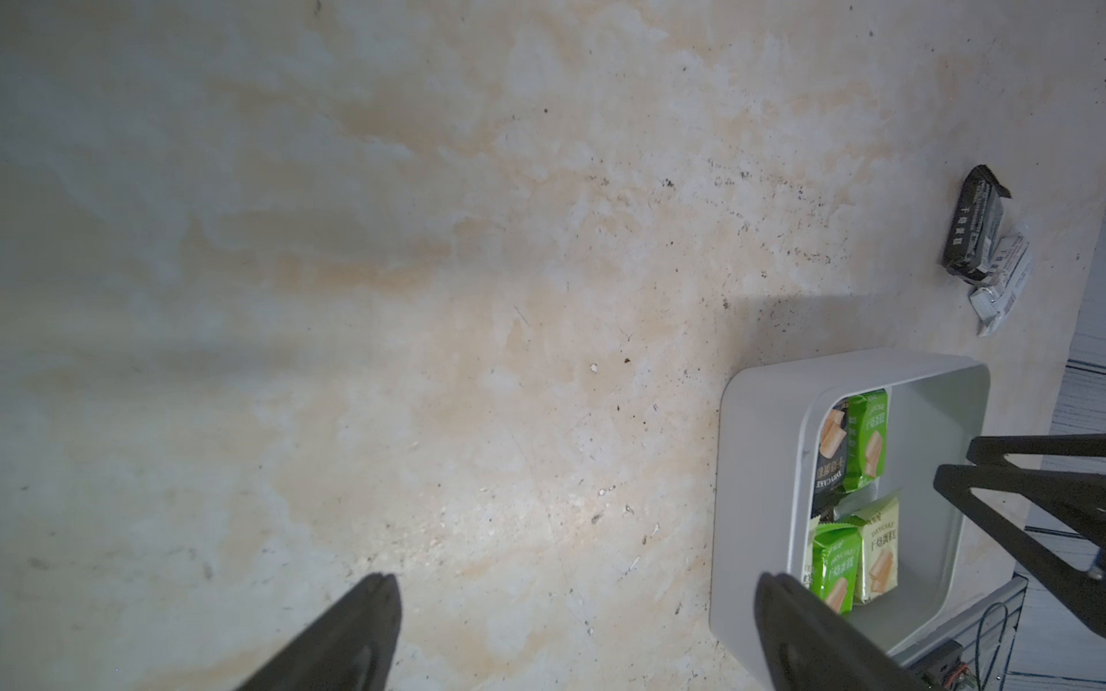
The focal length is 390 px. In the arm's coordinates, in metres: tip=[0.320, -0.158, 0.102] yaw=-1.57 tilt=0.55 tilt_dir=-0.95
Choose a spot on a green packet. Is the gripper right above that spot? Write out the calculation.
Green packet: pixel (858, 469)
Spot straight below the gripper: (470, 444)
Offset right in the image ≈ 0.259 m
Offset up in the image ≈ -0.052 m
Image right, in the arm's axes = (cos(yaw), sin(yaw)) = (cos(-1.57), sin(-1.57)) = (0.001, -1.000)
Image up, in the arm's axes = (-sin(yaw), cos(yaw)) = (1.000, 0.001)
Move = offset right × image right + offset up × image up = 0.259 × (0.001, -1.000) + (-0.052) × (1.000, 0.001) = (-0.052, -0.259) m
New position = tip + move = (0.320, -0.158) + (-0.052, -0.259) = (0.268, -0.417) m
Distance to move = √((-0.052)² + (-0.259)²) = 0.264 m
Lined up (within 0.02 m)? 0.264 ≥ 0.02, so no
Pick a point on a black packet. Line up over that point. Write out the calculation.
Black packet: pixel (969, 246)
Spot straight below the gripper: (470, 444)
Offset right in the image ≈ 0.386 m
Offset up in the image ≈ 0.094 m
Image right, in the arm's axes = (cos(yaw), sin(yaw)) = (cos(-1.57), sin(-1.57)) = (0.001, -1.000)
Image up, in the arm's axes = (-sin(yaw), cos(yaw)) = (1.000, 0.001)
Move = offset right × image right + offset up × image up = 0.386 × (0.001, -1.000) + 0.094 × (1.000, 0.001) = (0.094, -0.386) m
New position = tip + move = (0.320, -0.158) + (0.094, -0.386) = (0.414, -0.544) m
Distance to move = √(0.094² + (-0.386)²) = 0.397 m
Lined up already (within 0.02 m)? 0.397 ≥ 0.02, so no
